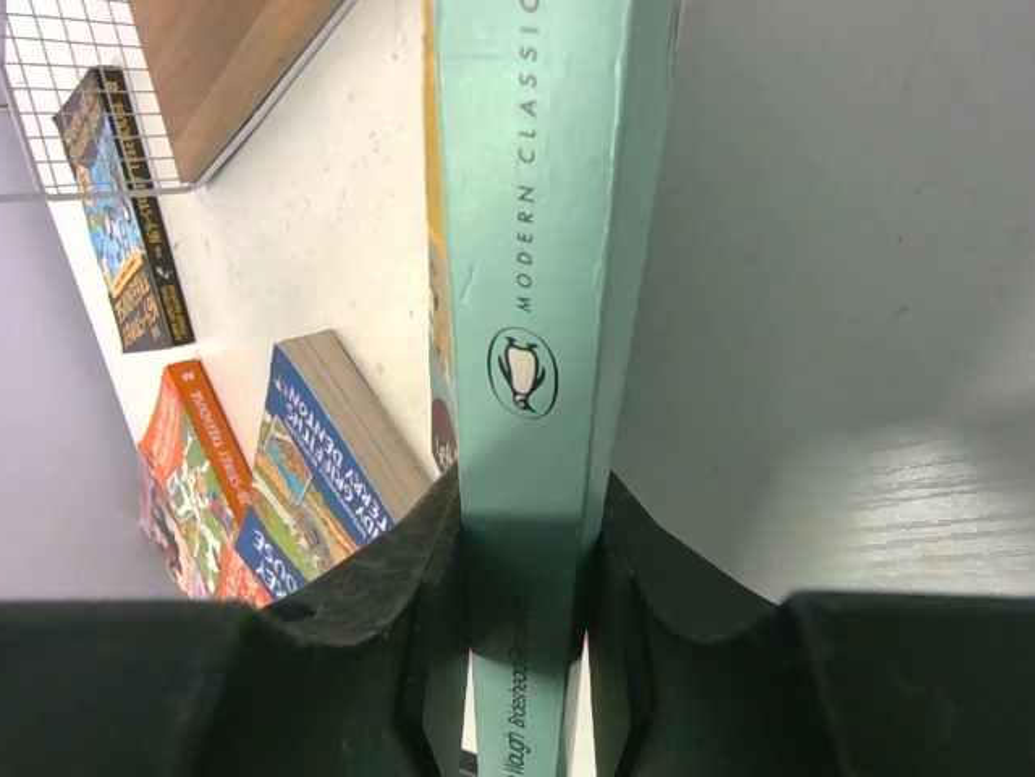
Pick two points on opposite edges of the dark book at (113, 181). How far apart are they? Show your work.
Real span ~ 19.5 cm
Edges: (83, 79), (162, 346)
Span in the image = sqrt((162 - 83)**2 + (346 - 79)**2) = 278 px
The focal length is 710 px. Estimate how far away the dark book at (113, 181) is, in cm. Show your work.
Distance = focal length * real span / span in the image = 710 * 19.5 / 278 = 49.8 cm
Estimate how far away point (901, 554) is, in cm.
15.6
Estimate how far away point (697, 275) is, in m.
0.177
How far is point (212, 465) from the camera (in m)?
0.491
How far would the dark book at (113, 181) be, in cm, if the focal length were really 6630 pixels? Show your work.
Distance = focal length * real span / span in the image = 6630 * 19.5 / 278 = 465.1 cm
